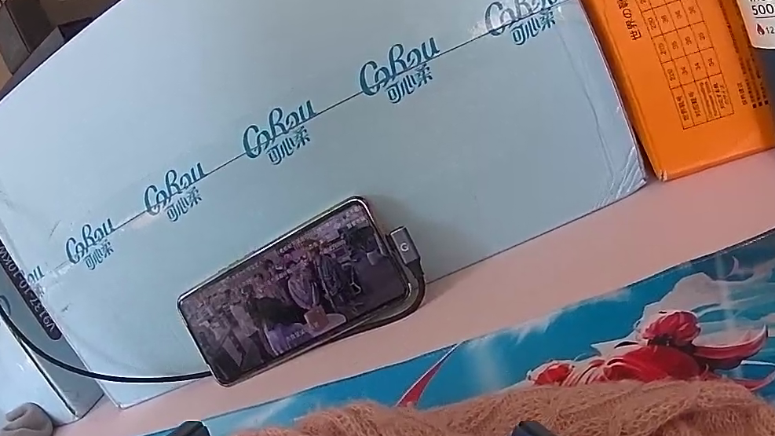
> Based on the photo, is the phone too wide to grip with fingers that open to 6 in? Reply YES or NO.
NO
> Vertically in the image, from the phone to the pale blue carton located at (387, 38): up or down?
up
